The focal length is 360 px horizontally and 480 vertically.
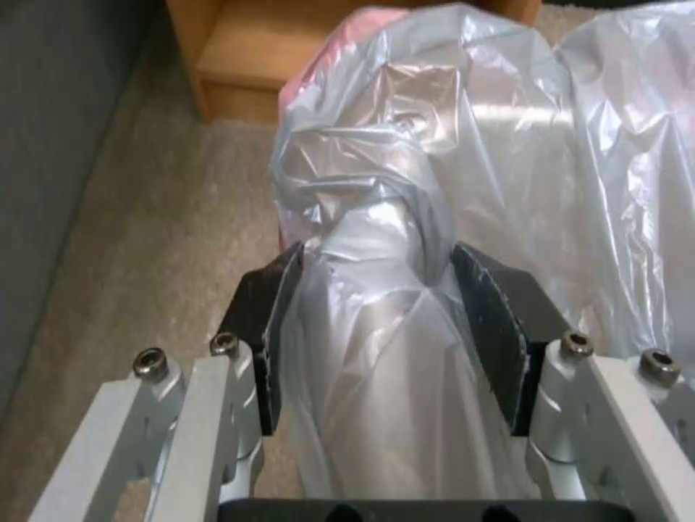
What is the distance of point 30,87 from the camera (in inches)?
13.42

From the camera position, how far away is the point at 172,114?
486 mm

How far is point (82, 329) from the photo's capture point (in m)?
0.37

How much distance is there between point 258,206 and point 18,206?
0.749 ft

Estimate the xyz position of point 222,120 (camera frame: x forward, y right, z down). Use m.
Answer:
(0.487, -0.173, -0.145)

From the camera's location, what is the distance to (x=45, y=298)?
374 millimetres

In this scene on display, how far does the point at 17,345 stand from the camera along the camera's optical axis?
342mm

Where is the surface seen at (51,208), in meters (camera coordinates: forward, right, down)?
(0.375, -0.317, -0.042)

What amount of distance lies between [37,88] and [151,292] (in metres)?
0.18

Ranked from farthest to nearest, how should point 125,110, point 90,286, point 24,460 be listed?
point 125,110, point 90,286, point 24,460

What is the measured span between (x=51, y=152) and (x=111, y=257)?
0.10 metres

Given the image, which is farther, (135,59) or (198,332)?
(135,59)

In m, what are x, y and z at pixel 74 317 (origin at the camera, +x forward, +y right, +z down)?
(0.370, -0.289, 0.045)

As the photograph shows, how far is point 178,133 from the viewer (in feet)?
1.55

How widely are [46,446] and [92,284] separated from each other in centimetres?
12.5

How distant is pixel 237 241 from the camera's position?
0.42 metres

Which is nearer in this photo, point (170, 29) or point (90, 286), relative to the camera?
point (90, 286)

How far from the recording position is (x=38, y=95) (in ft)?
1.15

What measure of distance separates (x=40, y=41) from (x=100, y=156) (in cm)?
11.8

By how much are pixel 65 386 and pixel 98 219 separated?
14.8 centimetres

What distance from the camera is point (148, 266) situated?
1.302 ft

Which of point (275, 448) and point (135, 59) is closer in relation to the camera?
point (275, 448)

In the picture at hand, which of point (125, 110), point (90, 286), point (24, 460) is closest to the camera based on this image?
point (24, 460)
